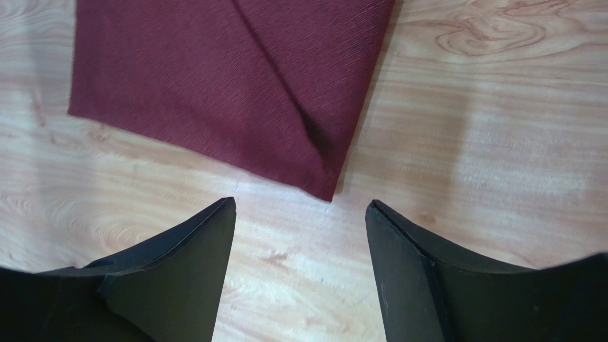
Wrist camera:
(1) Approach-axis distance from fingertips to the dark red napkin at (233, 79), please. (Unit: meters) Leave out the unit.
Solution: 0.097
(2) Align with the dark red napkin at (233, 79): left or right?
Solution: left
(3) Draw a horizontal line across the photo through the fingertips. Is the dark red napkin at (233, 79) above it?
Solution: yes
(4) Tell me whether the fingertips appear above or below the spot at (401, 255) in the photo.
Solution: above
